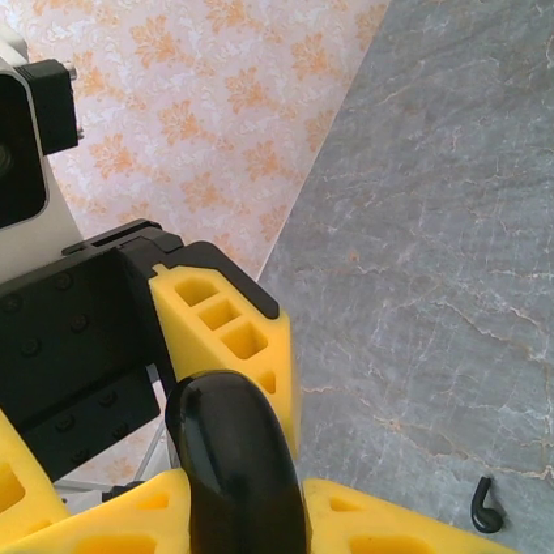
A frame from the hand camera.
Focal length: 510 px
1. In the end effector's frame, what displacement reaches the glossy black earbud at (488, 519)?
The gripper-frame move from the fingertips to the glossy black earbud at (488, 519) is 13.9 cm right, 17.1 cm down and 14.7 cm forward.
